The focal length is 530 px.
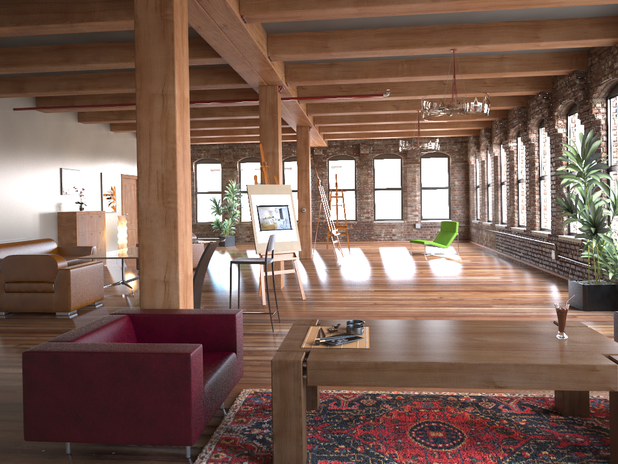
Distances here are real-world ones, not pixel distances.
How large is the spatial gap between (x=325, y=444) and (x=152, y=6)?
9.89 ft

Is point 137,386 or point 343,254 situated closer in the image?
point 137,386

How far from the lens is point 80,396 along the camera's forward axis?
2599 millimetres

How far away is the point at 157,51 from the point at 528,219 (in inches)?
350

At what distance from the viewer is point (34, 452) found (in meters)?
2.84

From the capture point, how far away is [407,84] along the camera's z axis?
9.30m

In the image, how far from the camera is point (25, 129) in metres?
9.70

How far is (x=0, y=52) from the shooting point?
695cm

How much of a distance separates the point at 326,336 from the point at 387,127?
1121 centimetres

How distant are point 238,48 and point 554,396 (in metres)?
4.70

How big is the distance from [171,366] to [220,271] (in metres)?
7.94

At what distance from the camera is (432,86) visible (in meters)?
9.25

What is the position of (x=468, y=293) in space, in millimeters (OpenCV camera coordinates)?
(2232, 1202, 7477)

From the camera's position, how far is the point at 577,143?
28.1 feet

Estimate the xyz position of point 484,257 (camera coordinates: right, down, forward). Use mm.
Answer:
(3972, 1137, 12071)

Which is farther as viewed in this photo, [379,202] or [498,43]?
[379,202]

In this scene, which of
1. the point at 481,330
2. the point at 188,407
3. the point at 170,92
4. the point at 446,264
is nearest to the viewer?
the point at 188,407

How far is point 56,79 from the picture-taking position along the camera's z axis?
8424 mm

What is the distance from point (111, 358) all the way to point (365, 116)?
34.0ft

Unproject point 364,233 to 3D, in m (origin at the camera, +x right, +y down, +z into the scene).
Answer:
(1.77, 0.84, 17.12)

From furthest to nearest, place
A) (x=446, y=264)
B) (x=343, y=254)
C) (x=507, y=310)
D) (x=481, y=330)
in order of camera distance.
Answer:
(x=343, y=254)
(x=446, y=264)
(x=507, y=310)
(x=481, y=330)

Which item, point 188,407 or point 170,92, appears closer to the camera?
point 188,407

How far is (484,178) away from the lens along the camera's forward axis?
14.8 meters
